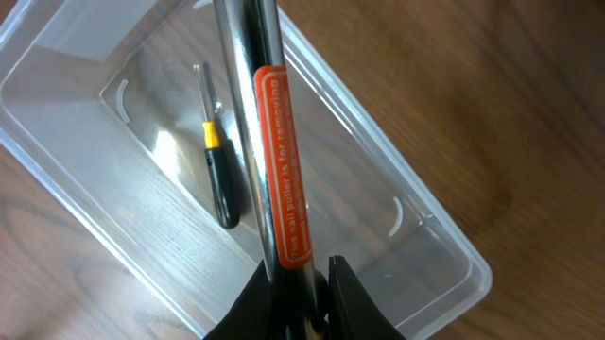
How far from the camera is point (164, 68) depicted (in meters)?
0.273

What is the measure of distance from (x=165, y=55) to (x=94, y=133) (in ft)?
0.345

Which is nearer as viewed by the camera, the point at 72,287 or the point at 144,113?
the point at 144,113

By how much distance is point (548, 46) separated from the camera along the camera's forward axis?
0.817ft

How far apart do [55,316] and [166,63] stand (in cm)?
31.2

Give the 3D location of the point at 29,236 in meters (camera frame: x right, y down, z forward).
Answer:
(-0.285, 0.072, 0.321)

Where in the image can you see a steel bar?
(240,94)

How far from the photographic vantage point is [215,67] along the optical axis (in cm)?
27.0

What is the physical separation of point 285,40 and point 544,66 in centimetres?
21.7

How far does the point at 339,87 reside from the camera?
0.266 metres

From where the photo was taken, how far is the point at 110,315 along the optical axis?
337 millimetres

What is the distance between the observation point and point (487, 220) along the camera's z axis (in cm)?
28.5

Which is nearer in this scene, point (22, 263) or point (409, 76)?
point (409, 76)

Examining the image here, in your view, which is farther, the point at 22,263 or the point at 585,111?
the point at 22,263

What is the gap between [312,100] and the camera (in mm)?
271

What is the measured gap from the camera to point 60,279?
33.0 centimetres

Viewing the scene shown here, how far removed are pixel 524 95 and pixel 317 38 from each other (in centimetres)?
18.3

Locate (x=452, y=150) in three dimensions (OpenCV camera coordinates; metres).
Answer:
(0.136, -0.016, 0.273)
